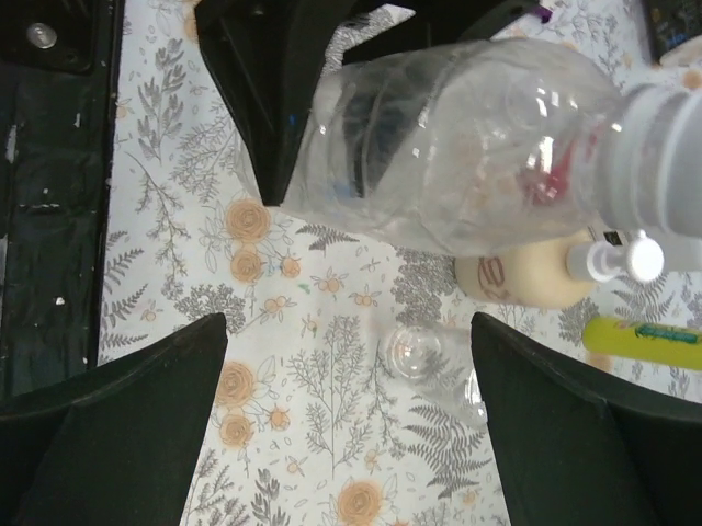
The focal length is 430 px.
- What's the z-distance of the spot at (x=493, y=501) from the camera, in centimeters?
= 45.7
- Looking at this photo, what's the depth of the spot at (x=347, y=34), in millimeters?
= 419
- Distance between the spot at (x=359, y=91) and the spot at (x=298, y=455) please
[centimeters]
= 34.9
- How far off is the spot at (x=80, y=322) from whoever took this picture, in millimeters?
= 352
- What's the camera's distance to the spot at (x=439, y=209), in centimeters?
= 11.8
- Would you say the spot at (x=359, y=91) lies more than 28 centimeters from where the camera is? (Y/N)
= N
